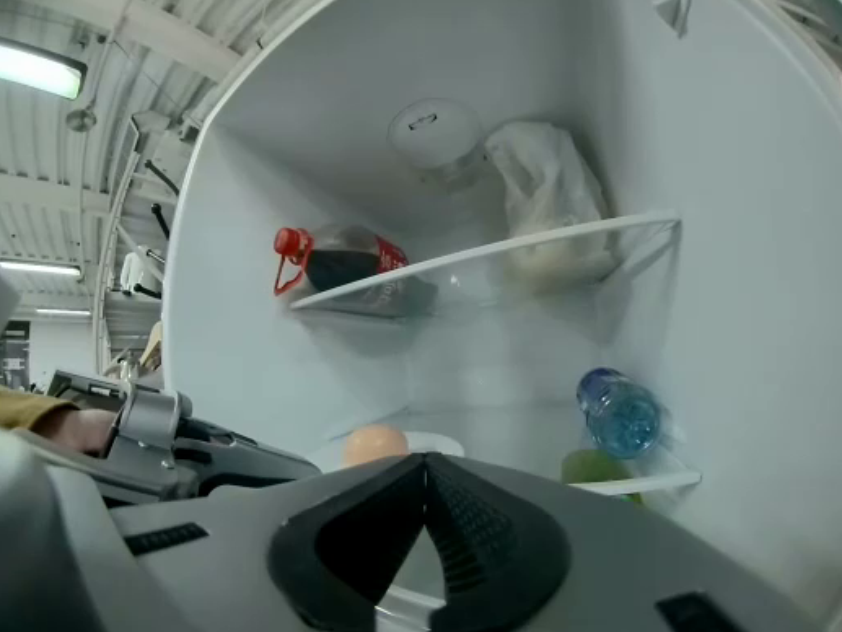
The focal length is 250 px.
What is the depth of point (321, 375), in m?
0.326
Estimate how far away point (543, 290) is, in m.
0.398
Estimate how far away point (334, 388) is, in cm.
34.5
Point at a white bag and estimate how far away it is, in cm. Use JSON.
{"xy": [549, 188], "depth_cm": 24.2}
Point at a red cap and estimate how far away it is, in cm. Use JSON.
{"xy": [289, 241], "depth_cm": 22.0}
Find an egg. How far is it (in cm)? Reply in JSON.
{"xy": [372, 442], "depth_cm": 20.8}
